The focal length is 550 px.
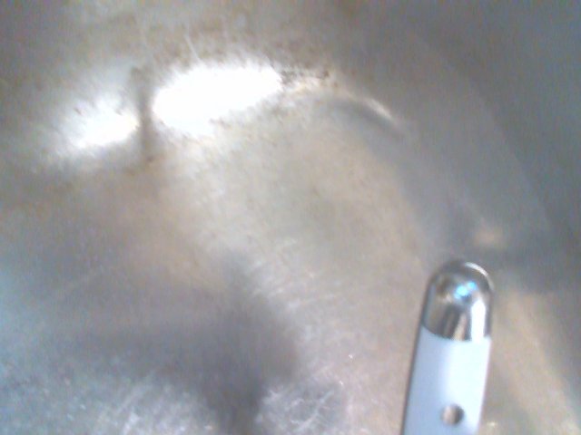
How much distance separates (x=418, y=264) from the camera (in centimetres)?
17.1

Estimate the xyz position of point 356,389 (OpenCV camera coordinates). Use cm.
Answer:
(2.0, 5.1, 16.3)

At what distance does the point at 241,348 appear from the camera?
151 millimetres

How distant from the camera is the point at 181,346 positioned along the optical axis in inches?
5.69

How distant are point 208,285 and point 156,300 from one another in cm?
1.4

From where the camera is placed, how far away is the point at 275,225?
153 mm

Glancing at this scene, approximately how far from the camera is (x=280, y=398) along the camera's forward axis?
15.5cm

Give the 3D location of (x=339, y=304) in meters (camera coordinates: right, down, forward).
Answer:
(0.015, 0.025, 0.161)

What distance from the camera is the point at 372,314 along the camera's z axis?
6.49 inches

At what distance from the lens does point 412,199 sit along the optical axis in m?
0.168

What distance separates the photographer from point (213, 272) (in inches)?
5.79

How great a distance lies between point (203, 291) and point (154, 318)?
14mm

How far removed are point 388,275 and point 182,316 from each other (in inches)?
2.46

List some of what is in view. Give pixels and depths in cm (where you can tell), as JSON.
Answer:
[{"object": "spoon", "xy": [451, 353]}, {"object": "sink", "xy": [226, 227], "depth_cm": 14.8}]
